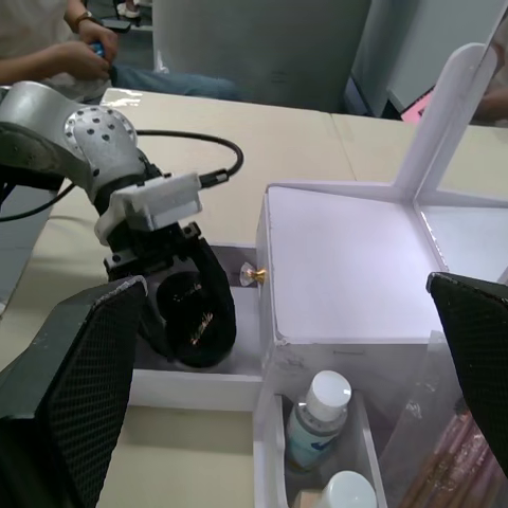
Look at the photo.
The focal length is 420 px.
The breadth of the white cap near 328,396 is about 2.1 cm.
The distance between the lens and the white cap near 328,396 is 23.1 cm.
